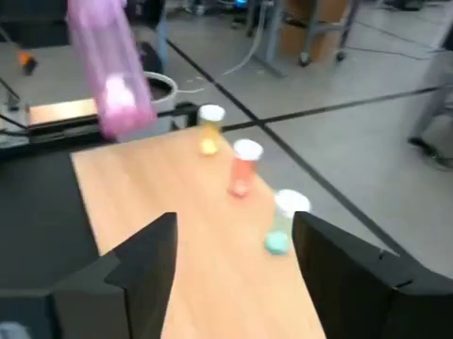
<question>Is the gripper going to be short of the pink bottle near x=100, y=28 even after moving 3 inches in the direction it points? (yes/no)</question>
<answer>no</answer>
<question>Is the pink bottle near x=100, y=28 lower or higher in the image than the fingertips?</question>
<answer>higher</answer>
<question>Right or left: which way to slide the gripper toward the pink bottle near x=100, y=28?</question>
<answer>left</answer>
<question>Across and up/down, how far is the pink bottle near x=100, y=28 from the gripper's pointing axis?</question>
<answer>2.1 inches to the left, 2.6 inches up</answer>
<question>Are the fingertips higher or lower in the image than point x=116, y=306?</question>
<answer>higher</answer>
